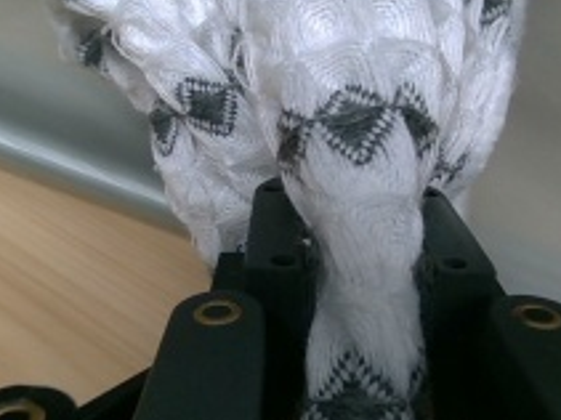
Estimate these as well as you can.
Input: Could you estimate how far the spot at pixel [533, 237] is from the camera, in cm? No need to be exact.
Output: around 16 cm
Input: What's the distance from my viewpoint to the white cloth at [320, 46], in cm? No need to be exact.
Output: around 9 cm
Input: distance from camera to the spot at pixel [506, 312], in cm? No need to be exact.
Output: around 7 cm
